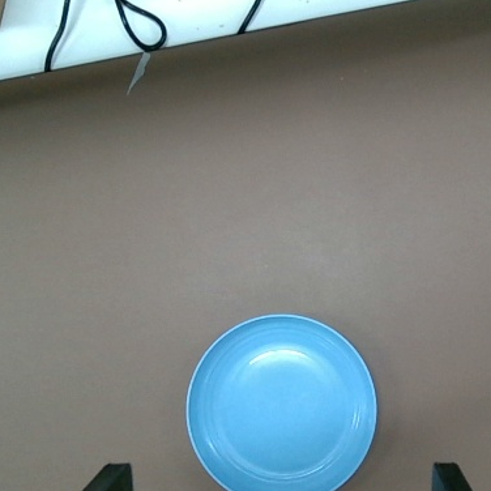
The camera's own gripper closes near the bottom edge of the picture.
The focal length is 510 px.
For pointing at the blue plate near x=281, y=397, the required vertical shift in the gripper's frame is down.
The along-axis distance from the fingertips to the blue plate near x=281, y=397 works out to 14.6 in.
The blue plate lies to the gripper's left.
